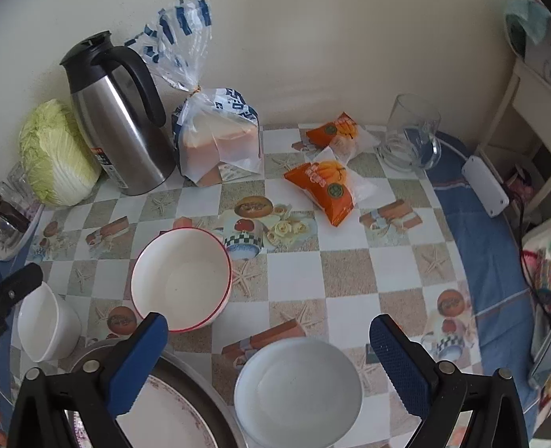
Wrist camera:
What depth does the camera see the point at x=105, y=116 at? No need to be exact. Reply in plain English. It's about 25 cm away.
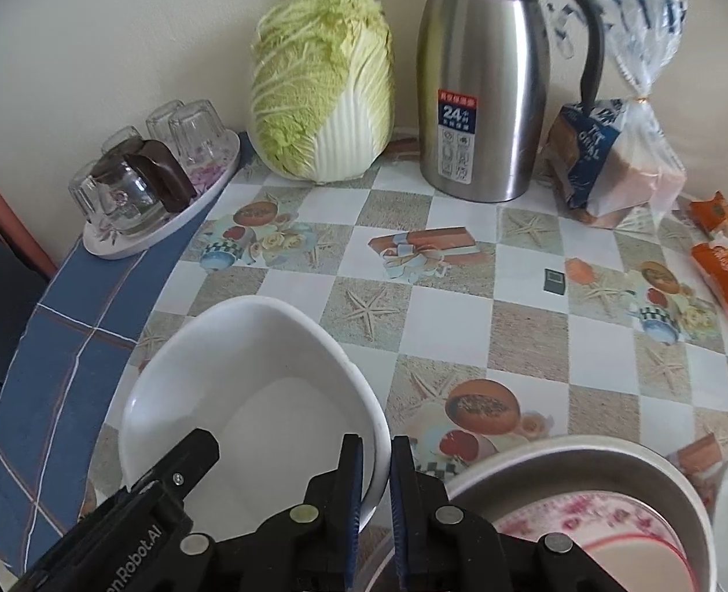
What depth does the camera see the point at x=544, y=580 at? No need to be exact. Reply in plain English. It's about 5 cm away.
